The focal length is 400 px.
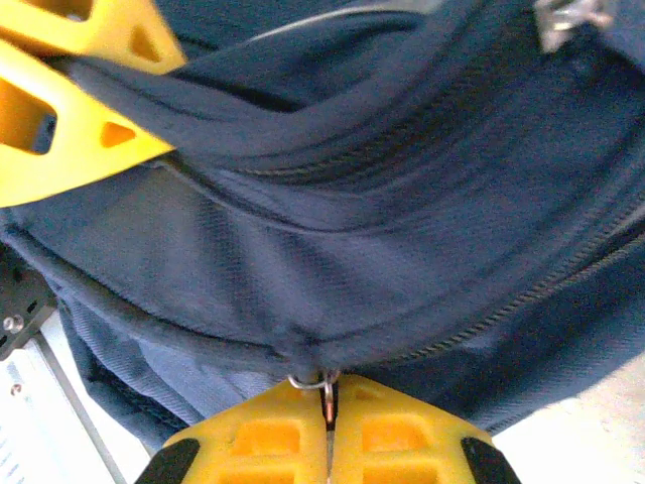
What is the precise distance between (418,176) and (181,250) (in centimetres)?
4.8

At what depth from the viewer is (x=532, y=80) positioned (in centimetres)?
7.0

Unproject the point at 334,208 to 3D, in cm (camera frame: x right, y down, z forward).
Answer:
(0.2, -0.7, 7.0)

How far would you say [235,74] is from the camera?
69 mm

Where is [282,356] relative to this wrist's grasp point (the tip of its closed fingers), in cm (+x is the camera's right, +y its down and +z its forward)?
(-0.8, -1.5, -2.2)

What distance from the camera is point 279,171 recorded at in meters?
0.064

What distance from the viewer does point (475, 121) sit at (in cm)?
6.7

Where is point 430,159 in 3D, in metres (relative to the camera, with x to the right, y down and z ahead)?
(0.018, -0.015, 0.067)

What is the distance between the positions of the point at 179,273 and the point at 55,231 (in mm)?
36

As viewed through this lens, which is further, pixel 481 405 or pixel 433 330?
pixel 481 405

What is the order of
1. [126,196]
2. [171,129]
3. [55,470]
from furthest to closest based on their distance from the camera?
[55,470] → [126,196] → [171,129]

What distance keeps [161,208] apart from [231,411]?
0.043m

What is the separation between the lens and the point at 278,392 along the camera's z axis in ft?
0.262

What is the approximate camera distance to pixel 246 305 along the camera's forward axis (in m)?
0.075

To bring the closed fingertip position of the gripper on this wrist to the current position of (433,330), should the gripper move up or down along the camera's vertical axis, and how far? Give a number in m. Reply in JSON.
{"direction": "up", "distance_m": 0.021}

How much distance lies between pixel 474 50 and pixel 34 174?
75 millimetres

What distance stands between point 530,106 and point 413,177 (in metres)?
0.026

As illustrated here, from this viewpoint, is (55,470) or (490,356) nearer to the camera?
(490,356)

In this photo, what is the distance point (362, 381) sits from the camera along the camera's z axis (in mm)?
84

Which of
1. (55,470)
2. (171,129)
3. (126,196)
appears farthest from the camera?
(55,470)

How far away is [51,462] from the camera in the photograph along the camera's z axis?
0.885 feet

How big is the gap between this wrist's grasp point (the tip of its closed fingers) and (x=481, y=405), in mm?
40

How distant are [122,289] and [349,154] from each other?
0.057 meters

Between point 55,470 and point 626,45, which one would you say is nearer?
point 626,45

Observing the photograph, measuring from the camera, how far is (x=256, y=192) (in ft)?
0.235

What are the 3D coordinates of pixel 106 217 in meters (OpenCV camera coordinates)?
(-0.048, -0.006, 0.087)

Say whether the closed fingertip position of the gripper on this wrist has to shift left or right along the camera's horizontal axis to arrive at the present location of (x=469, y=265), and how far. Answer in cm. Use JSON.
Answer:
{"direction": "right", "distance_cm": 2.4}
